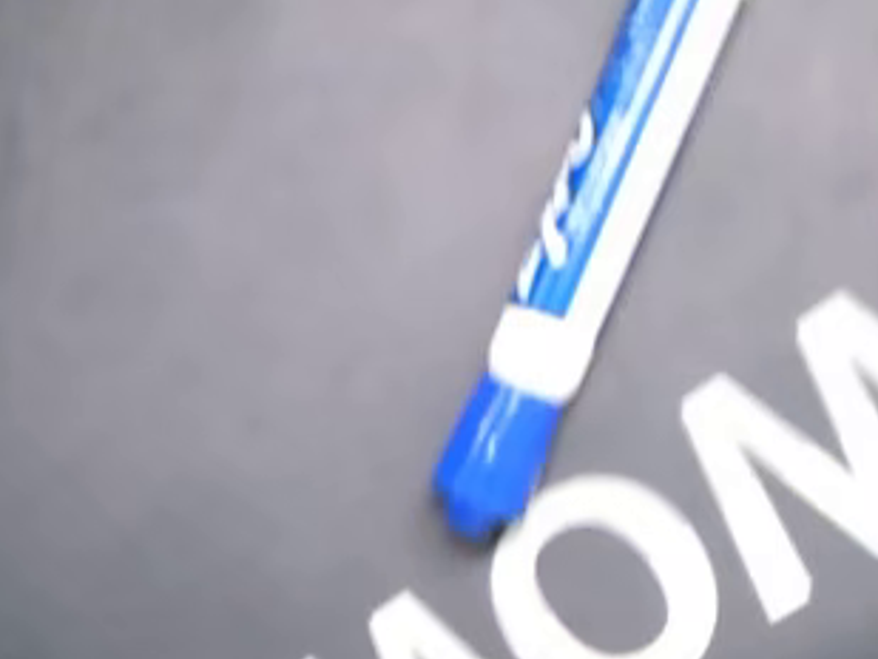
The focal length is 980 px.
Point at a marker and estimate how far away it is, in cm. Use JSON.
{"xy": [603, 200], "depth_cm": 16.5}
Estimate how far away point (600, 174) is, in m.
0.166
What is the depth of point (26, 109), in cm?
20.9
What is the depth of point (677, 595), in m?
0.178
